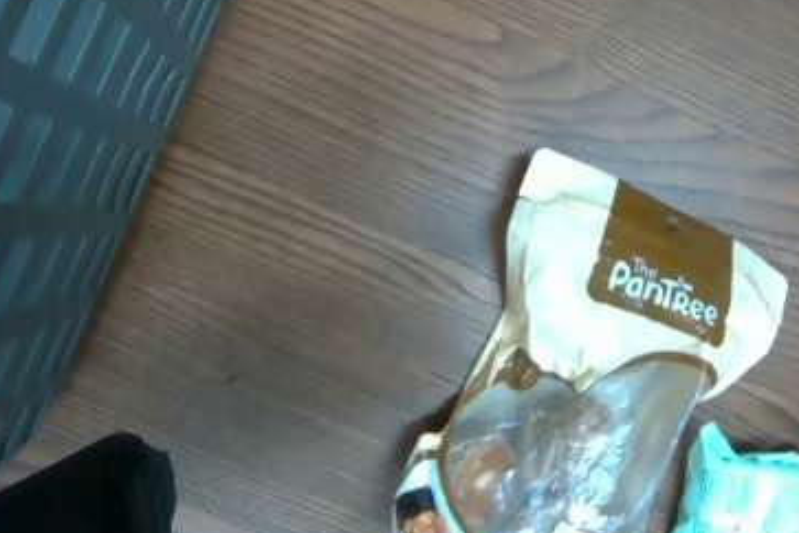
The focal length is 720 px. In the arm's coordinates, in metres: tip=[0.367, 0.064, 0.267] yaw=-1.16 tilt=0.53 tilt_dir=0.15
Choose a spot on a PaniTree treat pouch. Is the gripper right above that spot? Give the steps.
PaniTree treat pouch: at (641, 313)
Where the gripper would land: (423, 317)
Error right in the image ≈ 0.099 m
Error up in the image ≈ 0.006 m
Image right, in the arm's axes = (cos(yaw), sin(yaw)) = (cos(-1.16), sin(-1.16)) = (0.399, -0.917)
Image up, in the arm's axes = (-sin(yaw), cos(yaw)) = (0.917, 0.399)
Move = error right × image right + error up × image up = 0.099 × (0.399, -0.917) + 0.006 × (0.917, 0.399) = (0.045, -0.088) m
New position = tip + move = (0.367, 0.064) + (0.045, -0.088) = (0.412, -0.024) m
Length of the move = √(0.045² + (-0.088)²) = 0.099 m
Lined up (within 0.02 m)? 0.099 ≥ 0.02, so no
